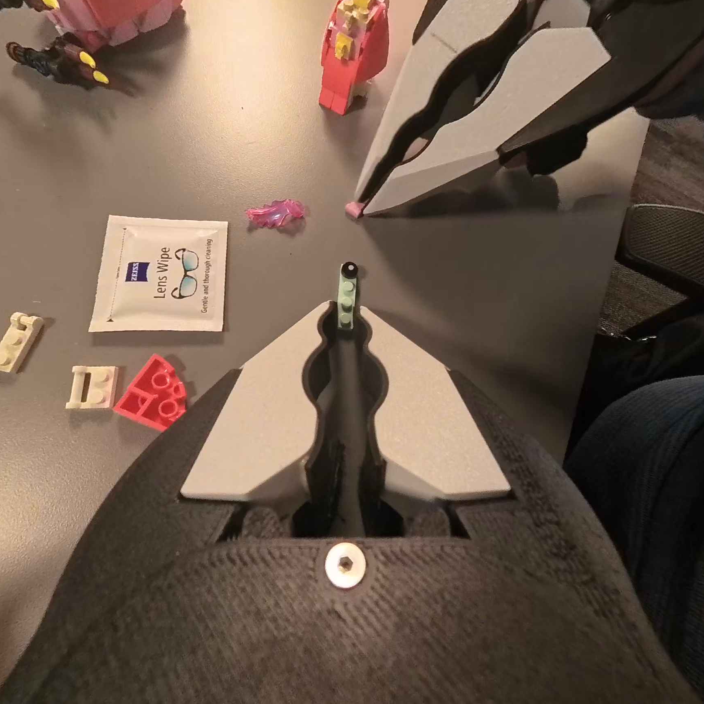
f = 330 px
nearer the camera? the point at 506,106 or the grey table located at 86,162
The point at 506,106
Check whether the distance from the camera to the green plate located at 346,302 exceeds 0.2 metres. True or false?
False
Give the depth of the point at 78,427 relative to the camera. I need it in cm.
12.4 centimetres
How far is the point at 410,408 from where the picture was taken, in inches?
3.3 inches
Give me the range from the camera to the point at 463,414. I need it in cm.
8.3 centimetres
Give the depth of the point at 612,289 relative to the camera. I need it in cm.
103.5 centimetres
